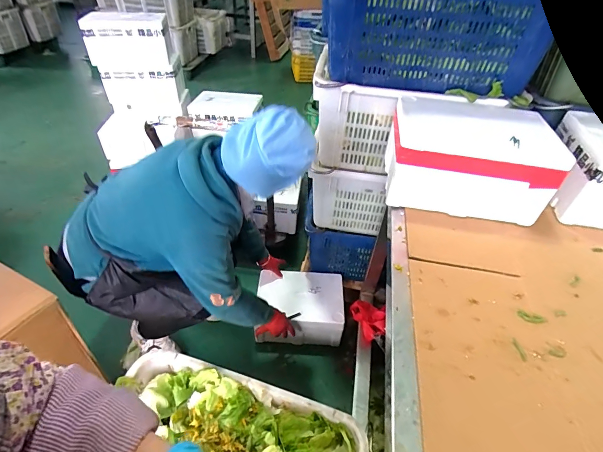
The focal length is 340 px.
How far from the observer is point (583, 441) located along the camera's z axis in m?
0.481

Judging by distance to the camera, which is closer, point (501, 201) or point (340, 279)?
point (501, 201)

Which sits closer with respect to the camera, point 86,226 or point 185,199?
point 185,199

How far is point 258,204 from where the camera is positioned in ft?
4.624

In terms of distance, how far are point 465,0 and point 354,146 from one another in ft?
1.432

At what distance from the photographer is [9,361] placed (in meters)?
0.274

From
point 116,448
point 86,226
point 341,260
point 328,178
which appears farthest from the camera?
point 341,260

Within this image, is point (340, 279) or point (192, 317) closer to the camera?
point (192, 317)

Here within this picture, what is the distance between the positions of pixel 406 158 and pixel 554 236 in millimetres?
398

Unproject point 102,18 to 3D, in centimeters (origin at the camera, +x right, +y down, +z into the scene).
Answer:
(-77.7, -81.2, 133.4)

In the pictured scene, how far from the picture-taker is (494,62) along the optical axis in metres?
0.860

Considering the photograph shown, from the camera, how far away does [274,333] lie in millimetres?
1213

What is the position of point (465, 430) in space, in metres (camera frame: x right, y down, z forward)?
(0.234, 0.291, 0.487)

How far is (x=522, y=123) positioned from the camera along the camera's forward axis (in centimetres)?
78.9

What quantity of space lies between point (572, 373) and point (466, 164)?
1.415 ft

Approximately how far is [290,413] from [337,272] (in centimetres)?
61.3

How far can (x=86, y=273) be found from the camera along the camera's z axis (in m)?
0.903

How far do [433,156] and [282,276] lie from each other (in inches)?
31.71

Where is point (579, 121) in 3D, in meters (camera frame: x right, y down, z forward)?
(0.697, -0.263, 0.858)

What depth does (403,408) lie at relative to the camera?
500 mm

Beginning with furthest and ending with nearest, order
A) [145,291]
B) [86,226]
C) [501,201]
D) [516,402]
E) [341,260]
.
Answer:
[341,260] > [145,291] > [86,226] > [501,201] > [516,402]

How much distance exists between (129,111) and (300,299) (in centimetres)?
119.2

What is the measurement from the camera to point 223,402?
2.941 ft
